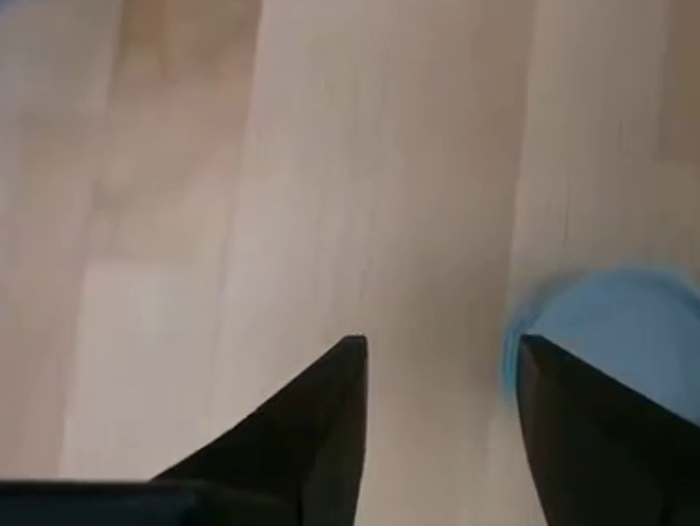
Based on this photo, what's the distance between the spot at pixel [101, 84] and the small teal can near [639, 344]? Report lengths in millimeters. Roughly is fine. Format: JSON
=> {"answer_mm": 191}
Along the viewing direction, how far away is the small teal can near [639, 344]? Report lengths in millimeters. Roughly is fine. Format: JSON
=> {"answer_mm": 171}
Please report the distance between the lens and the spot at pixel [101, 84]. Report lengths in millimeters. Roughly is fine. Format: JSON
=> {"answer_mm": 205}
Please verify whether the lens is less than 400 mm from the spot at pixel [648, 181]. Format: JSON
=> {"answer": true}
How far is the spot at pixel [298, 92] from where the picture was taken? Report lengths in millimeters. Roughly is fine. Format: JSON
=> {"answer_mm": 203}
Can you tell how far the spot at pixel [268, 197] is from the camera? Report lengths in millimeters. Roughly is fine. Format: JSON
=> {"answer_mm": 201}
